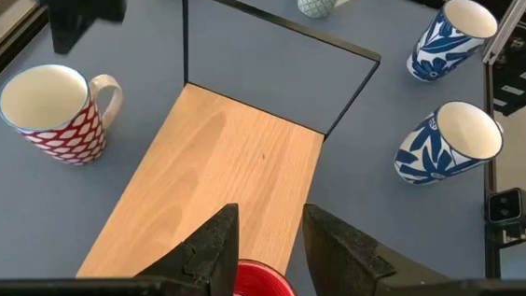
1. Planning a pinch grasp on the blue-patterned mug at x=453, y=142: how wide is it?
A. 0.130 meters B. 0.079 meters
B. 0.079 meters
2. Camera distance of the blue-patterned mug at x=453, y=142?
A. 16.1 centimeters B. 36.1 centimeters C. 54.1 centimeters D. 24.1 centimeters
B. 36.1 centimeters
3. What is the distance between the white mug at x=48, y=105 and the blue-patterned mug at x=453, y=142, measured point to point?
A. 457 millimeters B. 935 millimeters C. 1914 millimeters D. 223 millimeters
A. 457 millimeters
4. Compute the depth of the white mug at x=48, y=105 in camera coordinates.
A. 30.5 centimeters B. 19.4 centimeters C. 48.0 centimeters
A. 30.5 centimeters
